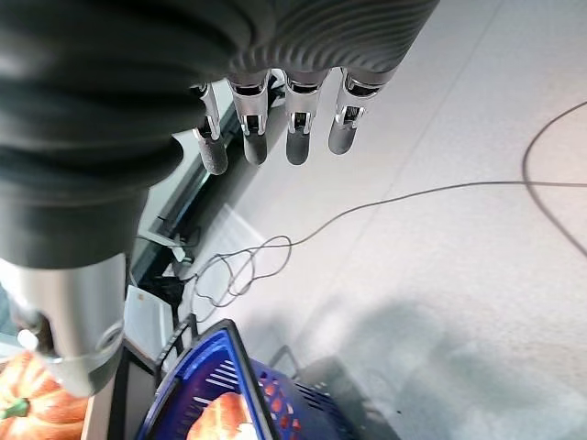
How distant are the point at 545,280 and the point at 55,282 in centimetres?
71.6

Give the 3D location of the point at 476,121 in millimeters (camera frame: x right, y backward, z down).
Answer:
(530, -781, -296)

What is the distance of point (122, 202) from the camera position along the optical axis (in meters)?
0.06

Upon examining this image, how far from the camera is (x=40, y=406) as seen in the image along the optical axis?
1.846 feet

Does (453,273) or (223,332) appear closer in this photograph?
(223,332)

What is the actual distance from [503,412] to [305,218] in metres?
0.82

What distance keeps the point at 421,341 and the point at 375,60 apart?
2.249ft

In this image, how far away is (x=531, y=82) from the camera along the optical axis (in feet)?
2.34

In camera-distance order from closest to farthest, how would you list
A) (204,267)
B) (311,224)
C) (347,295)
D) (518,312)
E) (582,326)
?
(582,326) < (518,312) < (347,295) < (311,224) < (204,267)

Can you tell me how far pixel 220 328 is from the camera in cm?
51.7

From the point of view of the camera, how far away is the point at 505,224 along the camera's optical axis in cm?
62.3

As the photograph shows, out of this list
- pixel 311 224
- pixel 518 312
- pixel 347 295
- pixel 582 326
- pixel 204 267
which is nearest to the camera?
pixel 582 326

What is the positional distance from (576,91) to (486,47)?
0.35 m

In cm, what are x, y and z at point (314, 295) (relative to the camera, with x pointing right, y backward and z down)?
(11.6, -93.6, 20.5)

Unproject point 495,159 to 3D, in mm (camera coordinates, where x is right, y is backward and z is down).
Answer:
(520, -698, -172)

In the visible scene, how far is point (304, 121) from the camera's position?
6.05 inches

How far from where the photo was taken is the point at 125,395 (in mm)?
651

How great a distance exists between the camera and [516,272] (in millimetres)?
570

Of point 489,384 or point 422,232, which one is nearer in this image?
point 489,384

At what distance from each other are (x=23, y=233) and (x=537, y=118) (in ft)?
3.04

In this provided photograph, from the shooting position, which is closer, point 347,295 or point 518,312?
point 518,312

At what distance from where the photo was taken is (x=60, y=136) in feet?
0.15

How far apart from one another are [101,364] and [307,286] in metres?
0.93
